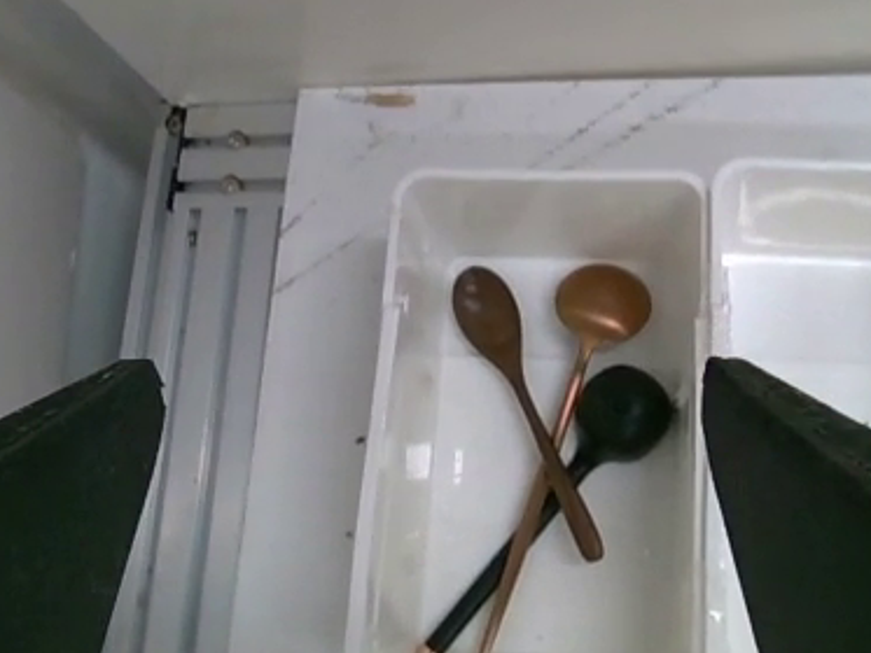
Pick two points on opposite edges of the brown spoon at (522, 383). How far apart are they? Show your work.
Real span ~ 15.3 cm
Opposite edges: (465, 269), (602, 542)
Span in pixels = sqrt((602 - 465)**2 + (542 - 269)**2) = 305 px
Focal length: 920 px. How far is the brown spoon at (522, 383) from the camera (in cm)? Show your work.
Depth = focal length * real span / span in pixels = 920 * 15.3 / 305 = 46.2 cm
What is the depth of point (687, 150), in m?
0.500
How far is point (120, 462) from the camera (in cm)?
13.4
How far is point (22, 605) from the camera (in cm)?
10.5
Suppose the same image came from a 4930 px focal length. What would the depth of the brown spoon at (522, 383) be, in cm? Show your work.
Depth = focal length * real span / span in pixels = 4930 * 15.3 / 305 = 247.3 cm
